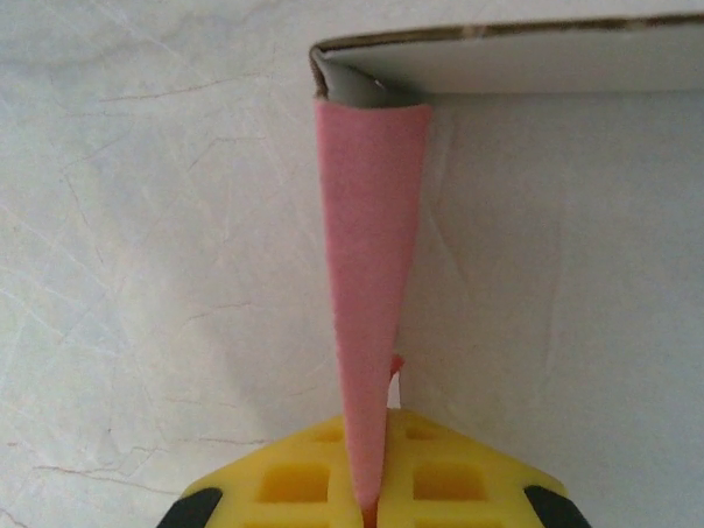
### Within 3cm, is the end effector aimed at the paper box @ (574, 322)?
no

### Compute the distance along the gripper's forward axis from the finger tips to the paper box. [centimetres]
2.2cm

